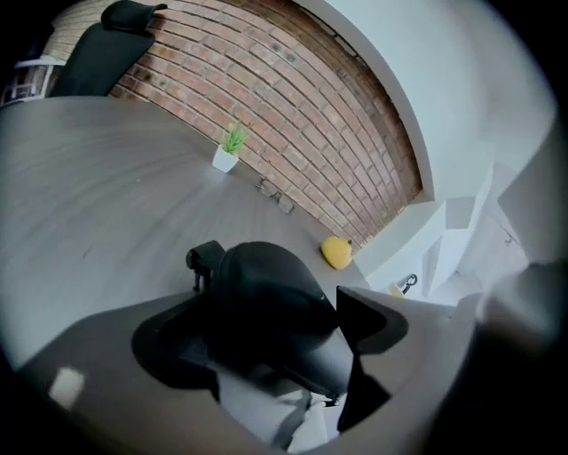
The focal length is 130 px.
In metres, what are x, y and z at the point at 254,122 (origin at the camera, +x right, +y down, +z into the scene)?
(-0.097, -0.378, 0.416)

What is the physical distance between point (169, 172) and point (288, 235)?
26.0 cm

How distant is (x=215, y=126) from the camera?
1.319 feet

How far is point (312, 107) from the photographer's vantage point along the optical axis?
40.7 cm

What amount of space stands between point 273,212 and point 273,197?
0.090 m

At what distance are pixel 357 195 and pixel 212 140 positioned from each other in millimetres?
720

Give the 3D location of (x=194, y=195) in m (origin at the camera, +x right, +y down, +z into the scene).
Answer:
(-0.127, -0.044, 0.176)

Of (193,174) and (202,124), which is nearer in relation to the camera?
(193,174)

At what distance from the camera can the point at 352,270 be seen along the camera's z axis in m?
0.497

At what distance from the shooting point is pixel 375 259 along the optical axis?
0.757 m

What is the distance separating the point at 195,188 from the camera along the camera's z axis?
18.6cm

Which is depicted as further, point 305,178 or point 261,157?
point 305,178

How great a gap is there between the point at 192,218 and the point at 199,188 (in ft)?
0.238

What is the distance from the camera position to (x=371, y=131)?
0.466 meters

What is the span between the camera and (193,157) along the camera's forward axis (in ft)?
0.812

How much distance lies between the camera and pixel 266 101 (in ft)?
1.247

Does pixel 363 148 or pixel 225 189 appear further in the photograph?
pixel 363 148

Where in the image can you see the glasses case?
(267, 298)
